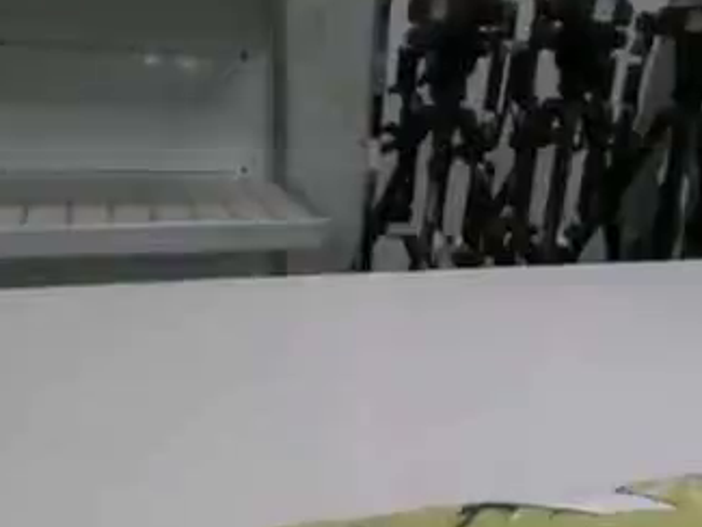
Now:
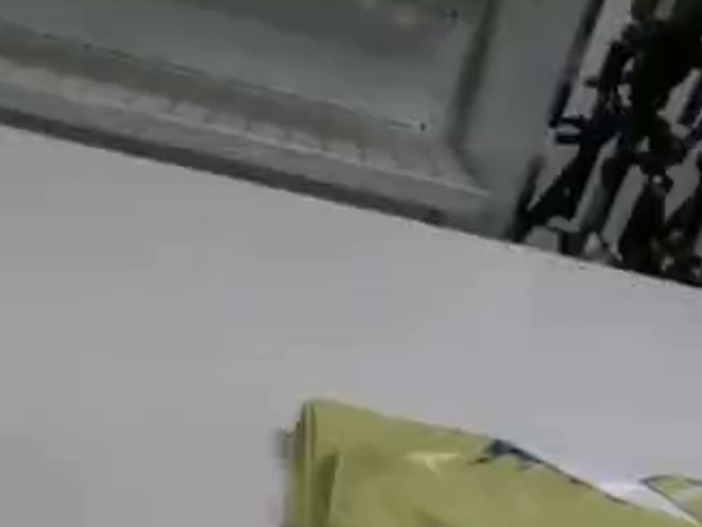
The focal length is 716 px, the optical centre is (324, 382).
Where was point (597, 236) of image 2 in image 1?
[440, 233]
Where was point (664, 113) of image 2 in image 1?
[466, 103]
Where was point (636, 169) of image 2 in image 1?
[458, 161]
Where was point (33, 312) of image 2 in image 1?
out of view
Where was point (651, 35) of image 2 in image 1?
[434, 35]
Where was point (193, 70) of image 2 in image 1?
out of view
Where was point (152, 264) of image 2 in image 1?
[23, 416]
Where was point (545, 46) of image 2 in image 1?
[343, 68]
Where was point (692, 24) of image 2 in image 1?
[469, 18]
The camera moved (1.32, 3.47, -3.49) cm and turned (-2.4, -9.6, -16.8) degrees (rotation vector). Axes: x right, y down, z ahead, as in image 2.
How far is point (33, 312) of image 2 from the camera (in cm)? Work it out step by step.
Match in image 1: out of view, so can't triangulate
Estimated depth ≈ 34.3 cm
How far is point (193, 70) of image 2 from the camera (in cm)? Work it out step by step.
Match in image 1: out of view, so can't triangulate
Estimated depth ≈ 131.8 cm
